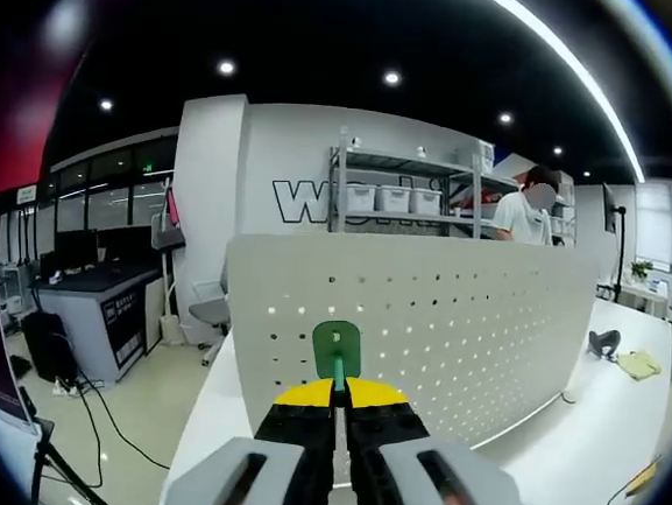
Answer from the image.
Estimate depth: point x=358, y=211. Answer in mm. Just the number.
2143
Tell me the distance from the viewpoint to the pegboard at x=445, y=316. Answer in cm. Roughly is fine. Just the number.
23
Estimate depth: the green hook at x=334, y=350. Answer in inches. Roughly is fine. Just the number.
5
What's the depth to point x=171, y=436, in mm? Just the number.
883
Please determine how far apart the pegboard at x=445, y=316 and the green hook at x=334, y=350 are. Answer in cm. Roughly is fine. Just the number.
16
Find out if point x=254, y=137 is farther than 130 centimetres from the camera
yes
